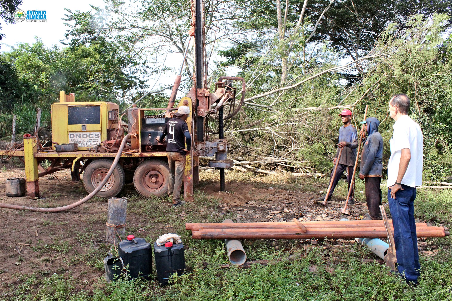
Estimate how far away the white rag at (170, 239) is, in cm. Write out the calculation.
Opposite edges: (156, 241), (180, 237)
True size ≈ 27.2 cm
Apparent size = √((180 − 156)² + (241 − 237)²) = 24 px
Focal length ≈ 320 px
Distance = focal length × true size / apparent size = 320 × 27.2 / 24 = 362.7 cm
